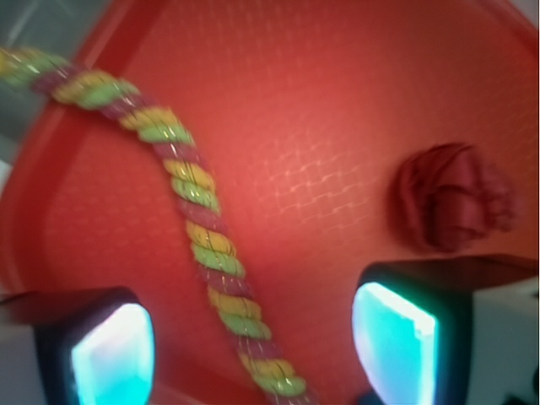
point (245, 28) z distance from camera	139 mm
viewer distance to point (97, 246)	129 mm
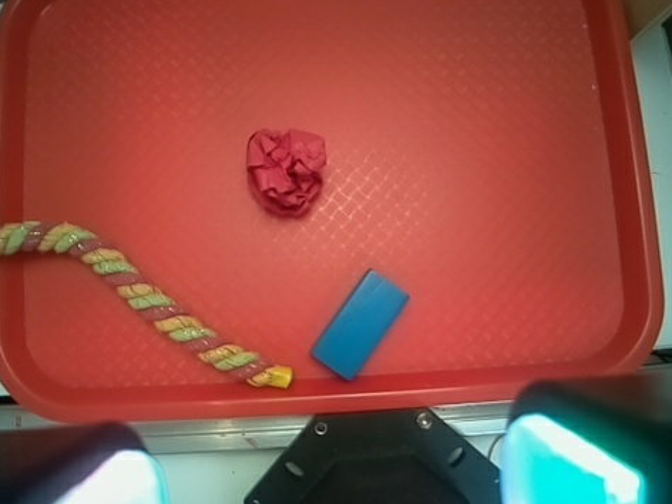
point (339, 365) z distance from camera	269 mm
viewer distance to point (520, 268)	290 mm
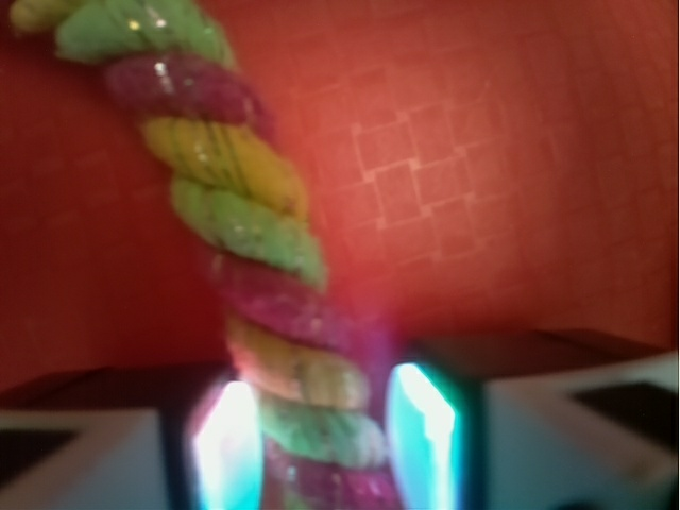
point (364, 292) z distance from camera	65 mm
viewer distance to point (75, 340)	63 mm
